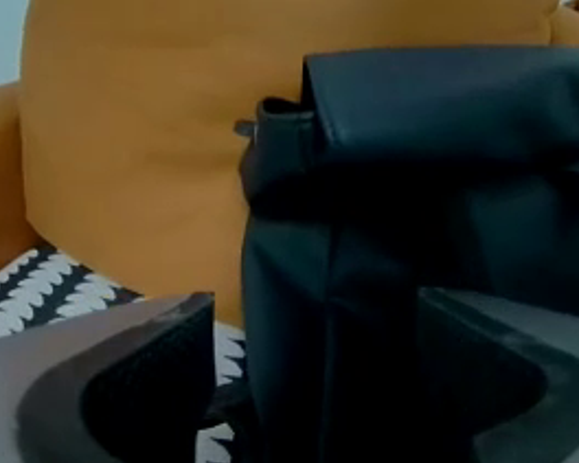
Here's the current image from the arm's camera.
<question>Looking at this photo, what's the depth of the orange back pillow at (213, 60), in millimeters? Answer not visible if you can't see it.</question>
<answer>206</answer>
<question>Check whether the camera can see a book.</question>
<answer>Nope.</answer>
<question>Looking at this photo, what's the depth of pixel (441, 9), in millimeters?</question>
<answer>167</answer>
